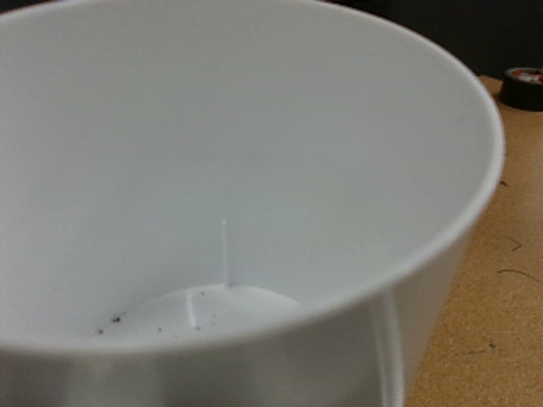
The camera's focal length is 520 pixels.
From where the picture was taken, the spot at <474, 17> is about 1018 millimetres away.
Between the spot at <474, 17> and the spot at <504, 112>, the distance is 226 millimetres.
From the look of it, the spot at <504, 112> is 918 millimetres from the camera.
Looking through the camera, the spot at <515, 85> is about 926 millimetres away.
The straight-line distance between the spot at <504, 367> and the spot at <491, 33> is 822 millimetres.
